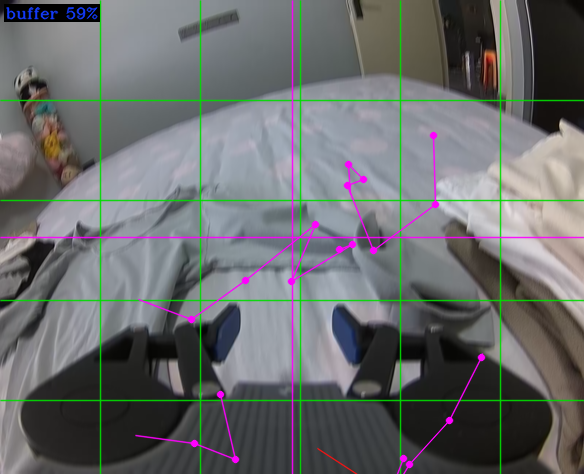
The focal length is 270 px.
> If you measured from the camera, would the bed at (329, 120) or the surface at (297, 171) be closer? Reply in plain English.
Comparing the bed at (329, 120) with the surface at (297, 171), the nearer to the camera is the surface at (297, 171).
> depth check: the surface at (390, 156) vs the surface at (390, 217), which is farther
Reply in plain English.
Comparing the surface at (390, 217) and the surface at (390, 156), the more distant object is the surface at (390, 156).
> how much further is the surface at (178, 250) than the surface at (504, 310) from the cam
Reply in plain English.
Seen from the camera, the surface at (178, 250) lies further off than the surface at (504, 310) by about 15.4 cm.
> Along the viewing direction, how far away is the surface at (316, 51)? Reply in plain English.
From the lens, the surface at (316, 51) is about 150.2 cm away.
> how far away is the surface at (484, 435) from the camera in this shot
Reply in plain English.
The estimated depth of the surface at (484, 435) from the camera is 3.4 cm.
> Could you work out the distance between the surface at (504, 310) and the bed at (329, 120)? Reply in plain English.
The real-world distance between the surface at (504, 310) and the bed at (329, 120) is approximately 56.1 cm.
